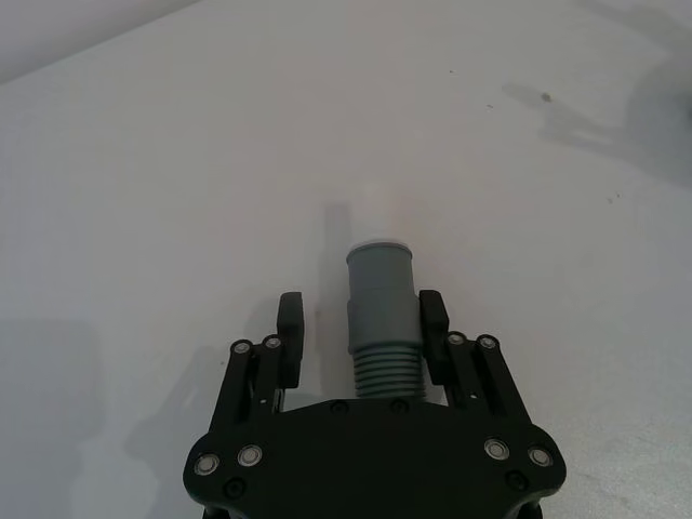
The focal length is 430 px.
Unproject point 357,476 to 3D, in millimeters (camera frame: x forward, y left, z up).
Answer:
(98, -3, -50)

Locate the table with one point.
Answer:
(163, 163)

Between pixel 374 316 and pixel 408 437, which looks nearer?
pixel 408 437

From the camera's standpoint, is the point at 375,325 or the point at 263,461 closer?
the point at 263,461

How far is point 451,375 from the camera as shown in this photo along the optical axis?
0.14 m

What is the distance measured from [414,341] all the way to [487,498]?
0.06 metres

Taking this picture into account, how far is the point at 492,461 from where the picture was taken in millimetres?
100

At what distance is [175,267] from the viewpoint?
0.18 m

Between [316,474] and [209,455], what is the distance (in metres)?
0.03

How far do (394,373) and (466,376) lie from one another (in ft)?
0.08

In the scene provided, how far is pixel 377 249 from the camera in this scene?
0.16 meters

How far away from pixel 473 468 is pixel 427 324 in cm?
5.8

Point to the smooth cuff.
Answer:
(382, 270)

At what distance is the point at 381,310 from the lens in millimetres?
152

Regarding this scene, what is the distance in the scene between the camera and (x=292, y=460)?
0.332 feet

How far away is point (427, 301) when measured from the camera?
0.16 m

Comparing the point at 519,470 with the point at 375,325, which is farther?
the point at 375,325

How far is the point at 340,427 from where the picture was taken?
0.357 ft

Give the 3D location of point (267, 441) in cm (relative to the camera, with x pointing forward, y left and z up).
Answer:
(10.5, 1.9, -4.5)
